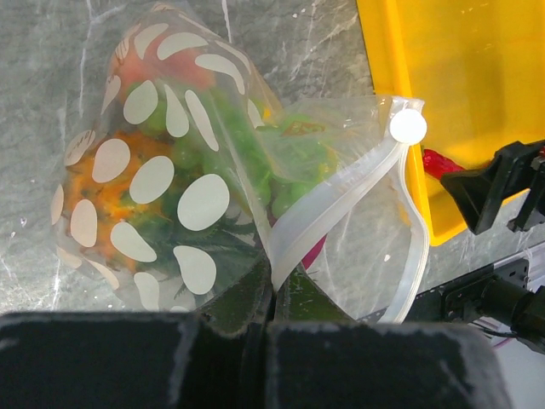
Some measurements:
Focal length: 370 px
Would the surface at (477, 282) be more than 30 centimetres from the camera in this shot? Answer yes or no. Yes.
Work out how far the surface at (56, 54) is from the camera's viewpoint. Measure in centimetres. 29.1 centimetres.
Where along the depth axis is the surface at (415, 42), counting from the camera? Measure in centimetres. 42.0 centimetres.
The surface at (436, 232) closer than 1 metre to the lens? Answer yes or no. Yes.
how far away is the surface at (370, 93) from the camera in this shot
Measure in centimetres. 40.9 centimetres.
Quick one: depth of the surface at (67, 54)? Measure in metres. 0.294 metres.
